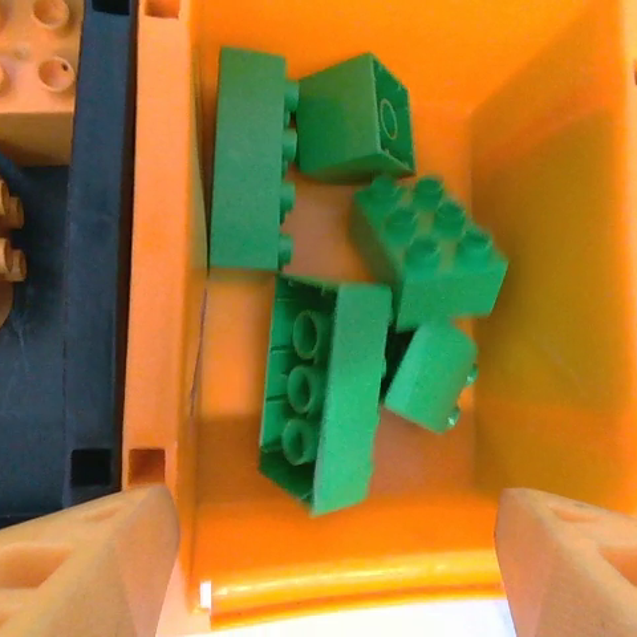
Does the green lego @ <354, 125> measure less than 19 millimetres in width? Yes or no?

no

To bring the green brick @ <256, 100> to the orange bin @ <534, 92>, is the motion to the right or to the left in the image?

right

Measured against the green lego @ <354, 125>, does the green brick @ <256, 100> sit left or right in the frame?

left

